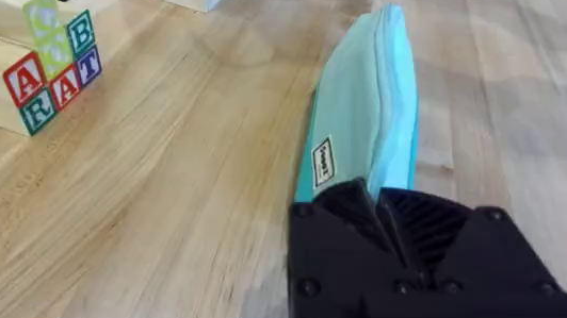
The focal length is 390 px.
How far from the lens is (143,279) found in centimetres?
22.7

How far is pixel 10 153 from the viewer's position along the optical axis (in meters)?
0.270

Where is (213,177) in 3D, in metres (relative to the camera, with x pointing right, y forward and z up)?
(-0.051, 0.284, -0.013)

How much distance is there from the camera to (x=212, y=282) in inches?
9.17

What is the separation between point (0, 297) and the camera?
0.210m

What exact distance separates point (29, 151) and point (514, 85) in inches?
18.48

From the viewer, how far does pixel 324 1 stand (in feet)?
1.620

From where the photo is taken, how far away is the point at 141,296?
0.221 metres

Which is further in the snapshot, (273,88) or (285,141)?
(273,88)

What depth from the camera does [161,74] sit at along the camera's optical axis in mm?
350

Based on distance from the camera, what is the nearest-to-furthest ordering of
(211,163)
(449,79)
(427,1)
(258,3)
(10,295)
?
(10,295)
(211,163)
(449,79)
(258,3)
(427,1)

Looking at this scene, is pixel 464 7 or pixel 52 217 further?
pixel 464 7

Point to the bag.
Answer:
[367, 119]

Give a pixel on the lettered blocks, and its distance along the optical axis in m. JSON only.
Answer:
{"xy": [35, 66], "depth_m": 0.261}

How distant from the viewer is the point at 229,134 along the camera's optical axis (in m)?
0.314

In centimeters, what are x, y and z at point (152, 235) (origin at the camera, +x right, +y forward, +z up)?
(-8.3, 24.6, -4.9)

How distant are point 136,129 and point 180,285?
5.29 inches

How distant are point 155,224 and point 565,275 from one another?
0.286 meters

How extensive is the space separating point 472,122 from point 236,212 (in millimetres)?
251
